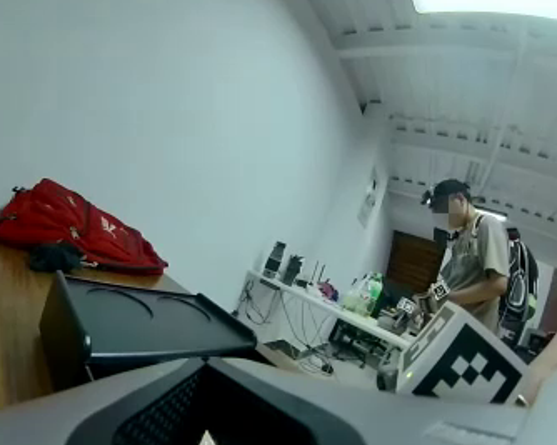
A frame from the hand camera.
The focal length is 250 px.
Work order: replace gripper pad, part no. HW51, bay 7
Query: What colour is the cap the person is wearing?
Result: black
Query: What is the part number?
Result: HW51
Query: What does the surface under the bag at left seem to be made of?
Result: wood
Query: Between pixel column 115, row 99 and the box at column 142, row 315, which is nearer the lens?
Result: box at column 142, row 315
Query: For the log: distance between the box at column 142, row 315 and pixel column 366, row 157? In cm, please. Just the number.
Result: 279.8
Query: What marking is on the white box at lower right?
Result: a black-and-white square marker pattern
